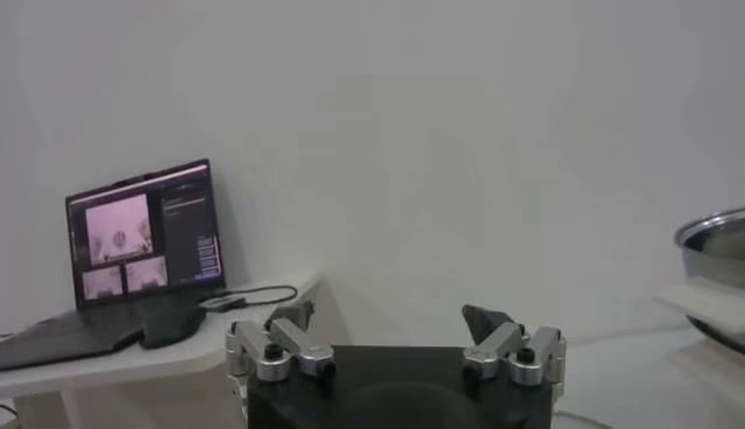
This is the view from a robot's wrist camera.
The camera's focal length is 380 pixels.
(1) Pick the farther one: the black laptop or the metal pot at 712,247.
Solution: The more distant is the black laptop.
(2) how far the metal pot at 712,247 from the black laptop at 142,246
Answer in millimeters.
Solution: 917 mm or so.
